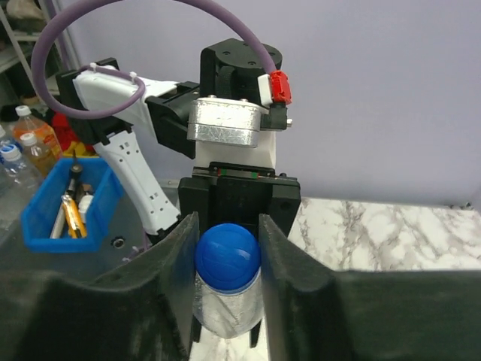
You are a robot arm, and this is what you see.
What is the current distance between the fingertips and the cap at (228,251)?
A) 3.1 cm
B) 4.4 cm
A) 3.1 cm
